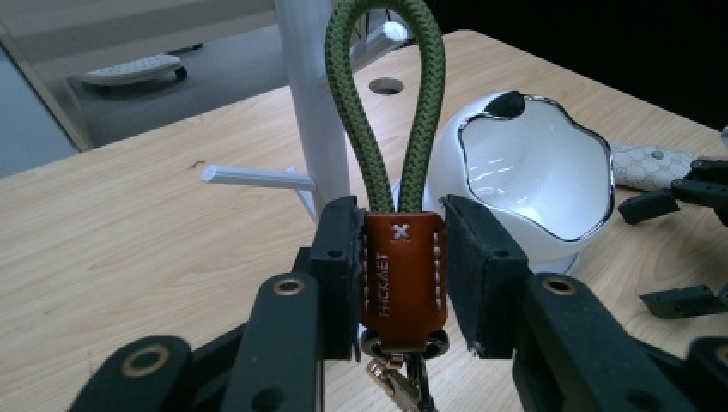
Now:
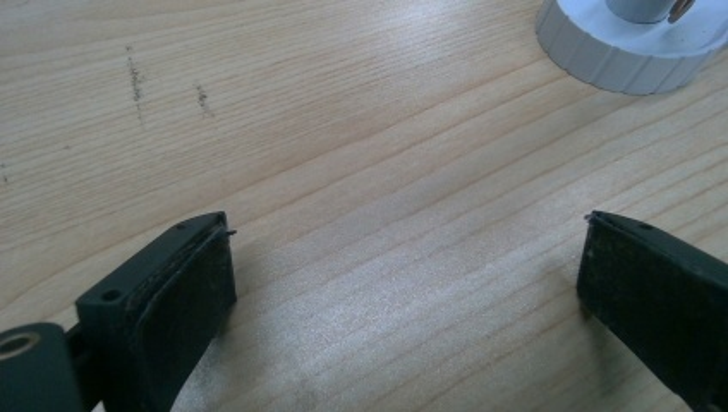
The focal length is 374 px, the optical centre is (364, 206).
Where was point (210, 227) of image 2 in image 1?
on the gripper
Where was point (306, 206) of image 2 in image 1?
out of view
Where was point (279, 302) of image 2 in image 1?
out of view
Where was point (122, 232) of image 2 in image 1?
out of view
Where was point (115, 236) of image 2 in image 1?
out of view
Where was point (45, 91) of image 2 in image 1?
[38, 391]
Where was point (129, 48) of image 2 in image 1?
[89, 353]
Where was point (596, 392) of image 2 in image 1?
out of view
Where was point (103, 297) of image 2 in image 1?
on the gripper
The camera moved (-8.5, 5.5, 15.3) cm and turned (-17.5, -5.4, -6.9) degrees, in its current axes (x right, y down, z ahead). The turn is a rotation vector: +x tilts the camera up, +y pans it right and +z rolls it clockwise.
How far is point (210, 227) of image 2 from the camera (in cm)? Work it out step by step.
In image 1: it moves with the camera, so can't triangulate
Depth ≈ 7.7 cm
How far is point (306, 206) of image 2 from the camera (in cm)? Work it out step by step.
In image 1: out of view, so can't triangulate
Depth ≈ 10.8 cm
